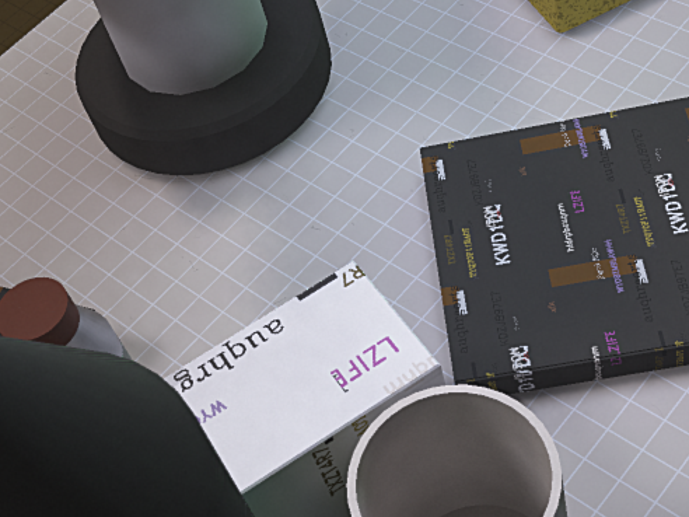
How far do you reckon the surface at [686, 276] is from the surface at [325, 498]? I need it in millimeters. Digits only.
191
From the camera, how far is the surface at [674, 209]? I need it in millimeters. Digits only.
560
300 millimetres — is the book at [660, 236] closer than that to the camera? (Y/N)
N
